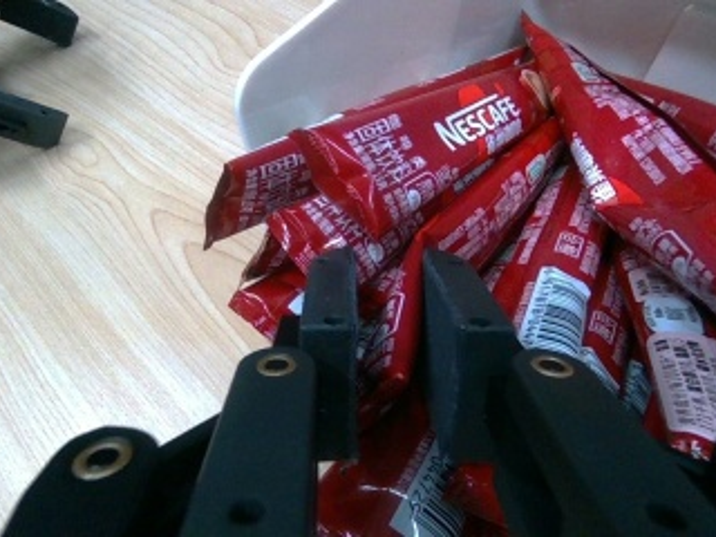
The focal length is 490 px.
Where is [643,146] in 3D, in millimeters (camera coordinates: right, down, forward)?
(59, -25, 103)

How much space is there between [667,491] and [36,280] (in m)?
0.246

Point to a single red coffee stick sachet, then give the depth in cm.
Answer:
(401, 312), 9.2 cm

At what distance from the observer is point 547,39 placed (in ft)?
0.551

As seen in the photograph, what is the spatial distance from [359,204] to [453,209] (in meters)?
0.024

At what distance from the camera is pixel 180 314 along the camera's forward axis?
0.202 meters

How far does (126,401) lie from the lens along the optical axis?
18.5cm

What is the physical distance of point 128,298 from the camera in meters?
0.208

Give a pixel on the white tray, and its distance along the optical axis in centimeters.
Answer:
[356,57], 12.5 centimeters

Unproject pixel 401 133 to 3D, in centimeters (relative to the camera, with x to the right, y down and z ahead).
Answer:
(0.9, -2.8, 10.3)

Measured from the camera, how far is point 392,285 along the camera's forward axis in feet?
0.322

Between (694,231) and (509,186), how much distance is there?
0.122 ft

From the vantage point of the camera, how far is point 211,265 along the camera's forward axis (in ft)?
0.698

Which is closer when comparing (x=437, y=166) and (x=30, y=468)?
(x=437, y=166)

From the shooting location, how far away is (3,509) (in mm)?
168

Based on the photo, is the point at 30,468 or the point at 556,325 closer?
the point at 556,325

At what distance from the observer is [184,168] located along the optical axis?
0.803 feet

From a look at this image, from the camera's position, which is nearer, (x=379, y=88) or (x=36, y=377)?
(x=379, y=88)

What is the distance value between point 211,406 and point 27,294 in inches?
4.27
